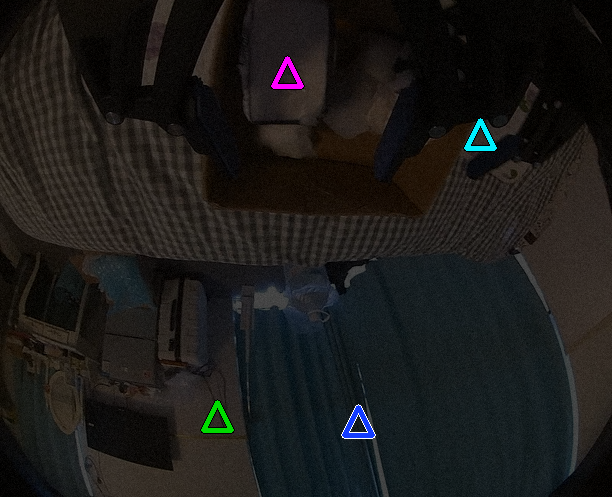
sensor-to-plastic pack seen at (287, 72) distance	11cm.
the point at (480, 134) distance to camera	29cm.
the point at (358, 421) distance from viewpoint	144cm.
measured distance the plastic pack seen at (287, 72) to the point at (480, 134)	36cm.
